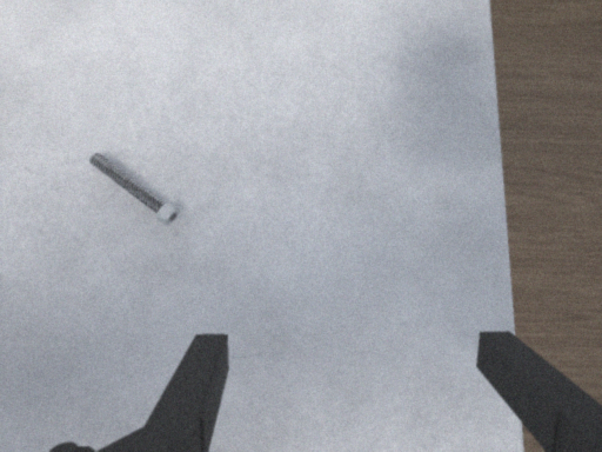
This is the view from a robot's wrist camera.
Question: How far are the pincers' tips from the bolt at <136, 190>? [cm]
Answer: 11.1 cm

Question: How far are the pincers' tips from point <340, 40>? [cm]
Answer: 14.7 cm

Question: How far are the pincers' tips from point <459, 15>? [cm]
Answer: 17.2 cm

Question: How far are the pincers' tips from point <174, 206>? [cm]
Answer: 9.6 cm

